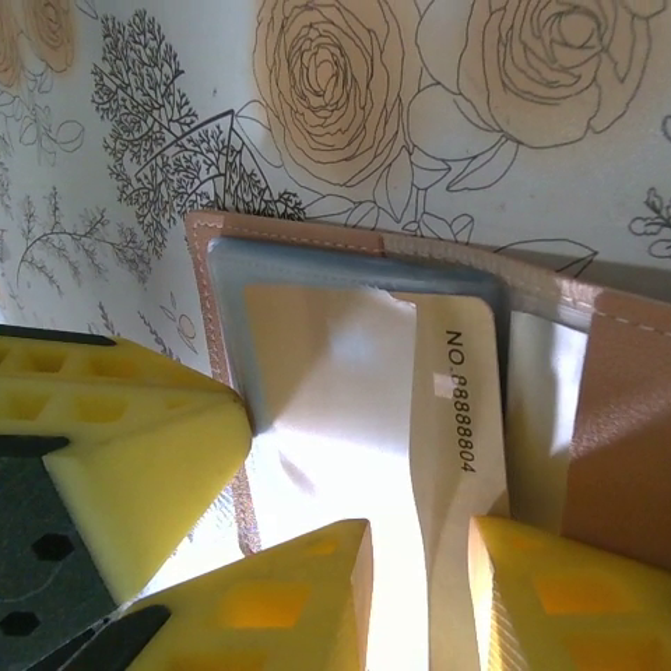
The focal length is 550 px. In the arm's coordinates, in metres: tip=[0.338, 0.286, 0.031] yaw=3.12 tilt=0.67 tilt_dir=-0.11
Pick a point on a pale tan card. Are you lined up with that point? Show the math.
Pale tan card: pixel (455, 406)
Going straight down, the gripper lands at: (442, 525)
Error right in the image ≈ 0.001 m
Error up in the image ≈ 0.024 m
Image right, in the arm's axes = (cos(yaw), sin(yaw)) = (cos(3.12), sin(3.12)) = (-1.000, 0.022)
Image up, in the arm's axes = (-sin(yaw), cos(yaw)) = (-0.022, -1.000)
Move = error right · image right + error up · image up = 0.001 · (-1.000, 0.022) + 0.024 · (-0.022, -1.000) = (-0.002, -0.024) m
Goal = tip + move = (0.338, 0.286) + (-0.002, -0.024) = (0.336, 0.262) m
Distance to move = √((-0.002)² + (-0.024)²) = 0.024 m
Lined up (within 0.02 m)? 0.024 ≥ 0.02, so no
